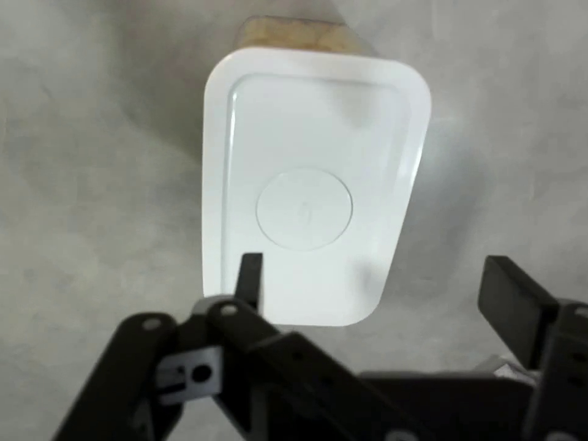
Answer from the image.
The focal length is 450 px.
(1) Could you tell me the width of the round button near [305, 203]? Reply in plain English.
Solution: My estimate is 49 millimeters.
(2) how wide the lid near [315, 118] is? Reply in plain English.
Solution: Around 105 millimeters, I'd say.
